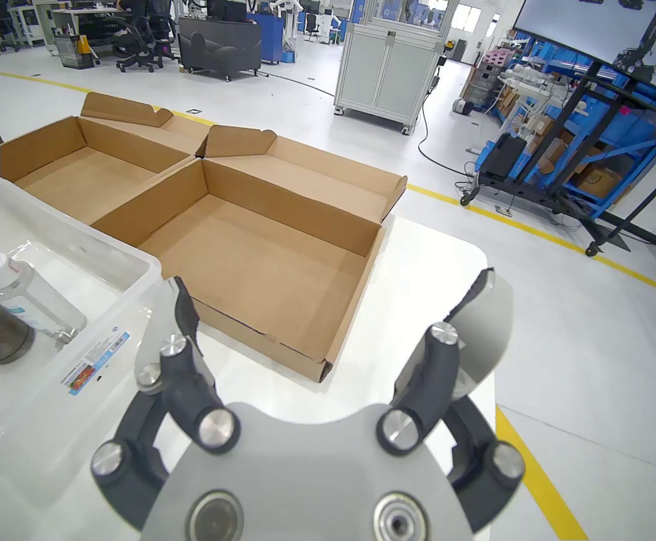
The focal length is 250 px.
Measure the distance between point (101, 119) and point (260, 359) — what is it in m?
0.619

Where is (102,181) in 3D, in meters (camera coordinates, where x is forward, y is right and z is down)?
(0.426, -0.404, -0.145)

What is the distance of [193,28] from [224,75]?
54.6 centimetres

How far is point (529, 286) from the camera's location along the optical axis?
1233 millimetres

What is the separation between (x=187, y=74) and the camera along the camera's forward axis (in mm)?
2862

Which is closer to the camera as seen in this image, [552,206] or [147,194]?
[147,194]

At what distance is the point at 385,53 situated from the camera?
202.6 cm

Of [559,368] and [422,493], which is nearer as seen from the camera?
[422,493]

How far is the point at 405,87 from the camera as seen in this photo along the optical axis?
214.4cm

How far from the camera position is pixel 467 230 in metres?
1.490

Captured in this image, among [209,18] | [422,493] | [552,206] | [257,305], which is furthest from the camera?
[209,18]

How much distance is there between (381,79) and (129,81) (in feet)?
8.703

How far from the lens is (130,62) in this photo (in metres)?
2.749

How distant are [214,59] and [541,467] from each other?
4139 mm

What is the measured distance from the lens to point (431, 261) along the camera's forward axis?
415 mm

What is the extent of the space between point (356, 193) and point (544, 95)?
2.204 meters

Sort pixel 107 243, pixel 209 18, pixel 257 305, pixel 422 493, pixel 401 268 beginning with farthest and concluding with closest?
pixel 209 18
pixel 401 268
pixel 257 305
pixel 107 243
pixel 422 493

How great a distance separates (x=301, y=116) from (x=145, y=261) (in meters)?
2.581

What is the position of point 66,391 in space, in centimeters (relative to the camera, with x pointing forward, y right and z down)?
(16.8, -19.4, 9.9)

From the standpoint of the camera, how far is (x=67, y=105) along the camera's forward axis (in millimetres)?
1900

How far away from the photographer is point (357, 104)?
2379mm

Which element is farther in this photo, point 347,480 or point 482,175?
point 482,175

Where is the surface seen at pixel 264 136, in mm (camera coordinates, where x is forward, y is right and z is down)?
(543, -131, -278)
